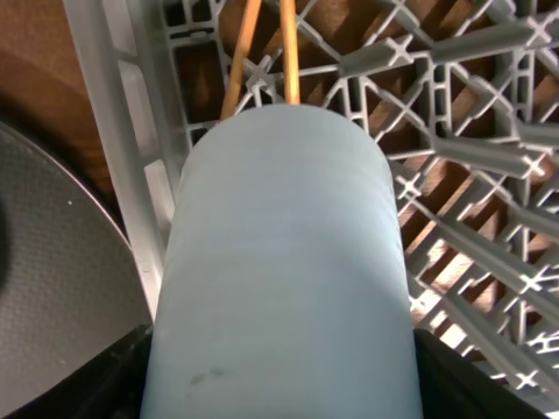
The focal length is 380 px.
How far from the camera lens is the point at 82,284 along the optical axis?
0.833 ft

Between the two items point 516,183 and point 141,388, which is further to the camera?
point 516,183

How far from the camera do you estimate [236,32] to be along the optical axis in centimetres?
20.9

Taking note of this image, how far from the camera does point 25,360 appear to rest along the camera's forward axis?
0.876ft

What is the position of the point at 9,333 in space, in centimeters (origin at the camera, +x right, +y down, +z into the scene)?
(-18.7, 8.6, 26.1)

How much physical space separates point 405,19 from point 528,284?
0.149m

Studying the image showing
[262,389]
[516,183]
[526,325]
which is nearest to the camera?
[262,389]

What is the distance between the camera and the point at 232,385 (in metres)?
0.065

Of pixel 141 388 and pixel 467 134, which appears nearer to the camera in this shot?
pixel 141 388

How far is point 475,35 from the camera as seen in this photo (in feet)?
0.679

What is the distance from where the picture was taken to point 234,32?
0.685 ft

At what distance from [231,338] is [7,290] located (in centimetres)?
25.4

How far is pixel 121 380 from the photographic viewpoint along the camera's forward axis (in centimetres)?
7.3

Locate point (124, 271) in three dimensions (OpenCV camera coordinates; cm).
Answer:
(-10.4, 4.2, 25.3)

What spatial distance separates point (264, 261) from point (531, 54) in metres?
0.226

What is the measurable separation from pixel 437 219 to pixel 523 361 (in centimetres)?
9.1

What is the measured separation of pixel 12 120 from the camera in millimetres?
226

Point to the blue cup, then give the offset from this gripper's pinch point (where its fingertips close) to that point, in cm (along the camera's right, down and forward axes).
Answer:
(284, 268), offset (0.1, -2.3, -2.0)
